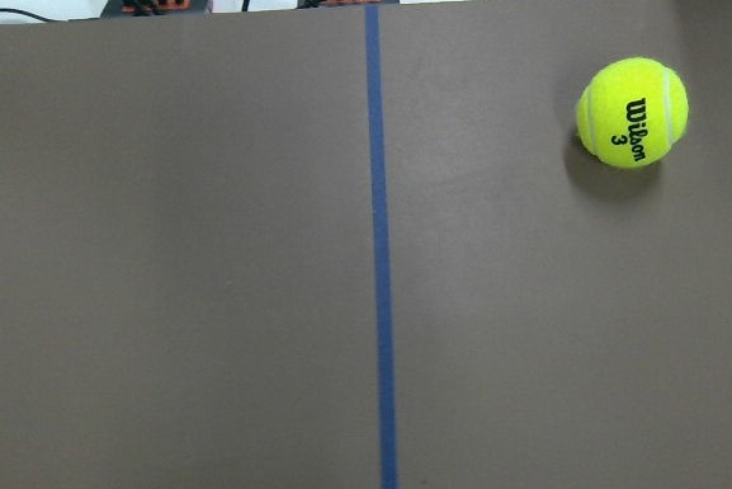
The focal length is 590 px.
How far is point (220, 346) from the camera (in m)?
0.352
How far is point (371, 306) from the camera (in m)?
0.362
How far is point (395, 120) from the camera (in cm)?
39.6
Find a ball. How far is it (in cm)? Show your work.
Location: (632, 106)
Endpoints: (590, 81), (674, 142)
Span in the image = √((674 − 590)² + (142 − 81)²) = 104 px
Physical span ≈ 6.5 cm
Distance = focal length × physical span ÷ span in the image = 590 × 6.5 ÷ 104 = 36.9 cm
